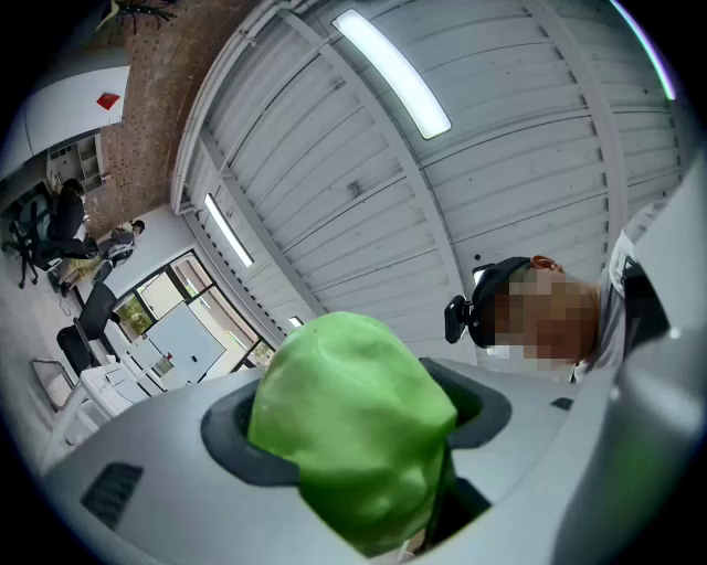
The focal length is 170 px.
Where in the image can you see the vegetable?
[351,425]

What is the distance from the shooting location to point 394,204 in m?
1.428

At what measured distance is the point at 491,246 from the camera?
130.0 centimetres

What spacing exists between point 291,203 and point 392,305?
5.796 feet

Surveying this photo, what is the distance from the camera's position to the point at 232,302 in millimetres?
3341

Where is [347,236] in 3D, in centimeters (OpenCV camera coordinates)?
(-8.5, -49.7, 178.0)

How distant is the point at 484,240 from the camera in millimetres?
1298

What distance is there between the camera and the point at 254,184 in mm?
1784

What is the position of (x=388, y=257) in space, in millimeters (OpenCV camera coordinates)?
(354, -261, 1750)

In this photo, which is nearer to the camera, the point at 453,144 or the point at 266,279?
the point at 453,144

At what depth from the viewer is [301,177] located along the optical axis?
1559 mm

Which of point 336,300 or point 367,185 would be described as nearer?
point 367,185

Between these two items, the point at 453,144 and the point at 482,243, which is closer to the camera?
the point at 453,144

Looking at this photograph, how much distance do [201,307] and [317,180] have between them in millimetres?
3519

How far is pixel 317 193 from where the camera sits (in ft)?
5.282

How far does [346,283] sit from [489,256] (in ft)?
5.430

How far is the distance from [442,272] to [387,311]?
0.900 metres

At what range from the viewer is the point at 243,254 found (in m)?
2.021
